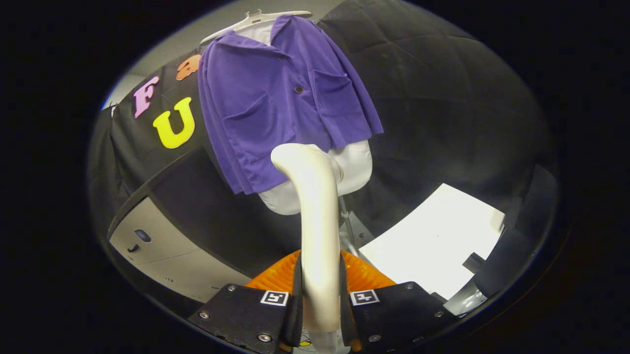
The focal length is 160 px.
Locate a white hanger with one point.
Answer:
[256, 19]

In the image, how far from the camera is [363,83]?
2.360 feet

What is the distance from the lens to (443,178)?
616mm

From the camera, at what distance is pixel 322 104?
318 millimetres

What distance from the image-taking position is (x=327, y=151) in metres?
0.37

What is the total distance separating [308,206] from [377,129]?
373mm

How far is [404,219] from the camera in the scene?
0.51 m

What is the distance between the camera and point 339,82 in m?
0.31

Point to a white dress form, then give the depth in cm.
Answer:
[352, 169], 40.9 cm

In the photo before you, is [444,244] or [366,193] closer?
[444,244]

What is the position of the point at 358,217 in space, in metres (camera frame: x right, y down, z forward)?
(0.398, 0.398, 1.595)

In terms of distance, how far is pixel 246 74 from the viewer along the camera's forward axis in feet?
0.87

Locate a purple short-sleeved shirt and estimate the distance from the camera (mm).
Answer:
(280,103), 310 mm

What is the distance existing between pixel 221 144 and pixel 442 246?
0.71 metres

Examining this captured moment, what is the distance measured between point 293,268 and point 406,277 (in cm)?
42.1

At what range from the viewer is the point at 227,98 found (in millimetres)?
277

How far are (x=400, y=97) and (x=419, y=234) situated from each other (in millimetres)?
682

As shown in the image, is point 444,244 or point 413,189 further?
point 413,189

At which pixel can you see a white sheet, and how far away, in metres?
(433, 241), 0.389 metres

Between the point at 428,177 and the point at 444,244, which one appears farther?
the point at 428,177

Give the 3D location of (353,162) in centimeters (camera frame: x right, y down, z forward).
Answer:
(8.7, -6.0, 40.3)

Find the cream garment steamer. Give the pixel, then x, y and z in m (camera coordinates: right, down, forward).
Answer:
[315, 206], at (-0.003, 0.022, 0.131)
